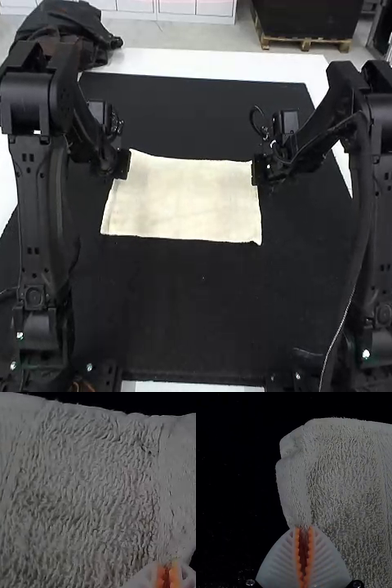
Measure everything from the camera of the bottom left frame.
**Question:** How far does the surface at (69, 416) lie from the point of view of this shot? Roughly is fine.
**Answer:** 6 inches

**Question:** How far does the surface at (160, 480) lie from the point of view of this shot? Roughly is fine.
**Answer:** 5 inches

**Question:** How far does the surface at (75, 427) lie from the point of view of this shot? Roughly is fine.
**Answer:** 5 inches

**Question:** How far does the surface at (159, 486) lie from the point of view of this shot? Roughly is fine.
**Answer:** 5 inches

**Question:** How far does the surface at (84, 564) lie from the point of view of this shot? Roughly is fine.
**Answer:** 5 inches

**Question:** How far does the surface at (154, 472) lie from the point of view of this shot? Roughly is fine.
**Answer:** 5 inches

